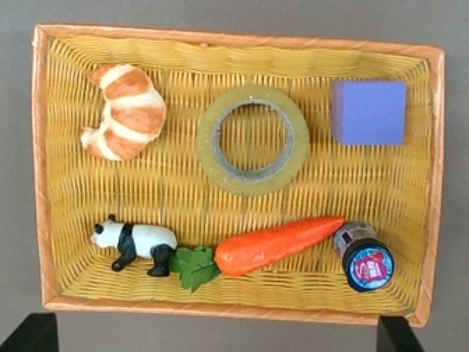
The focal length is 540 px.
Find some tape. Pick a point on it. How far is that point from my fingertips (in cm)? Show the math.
Where the fingertips would meet: at (217, 347), depth ≈ 16.4 cm
Tape: at (242, 182), depth ≈ 54.2 cm
Ahead = object depth − fingertip depth = 54.2 − 16.4 = 37.8 cm
Right of the fingertips ≈ 0.1 cm
Down from the fingertips ≈ -2.3 cm
Straight-line distance = √(ahead² + right² + down²) = √(37.8² + 0.1² + (-2.3)²) = 37.9 cm
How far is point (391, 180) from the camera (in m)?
0.585
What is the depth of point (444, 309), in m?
0.618
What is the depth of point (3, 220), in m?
0.598
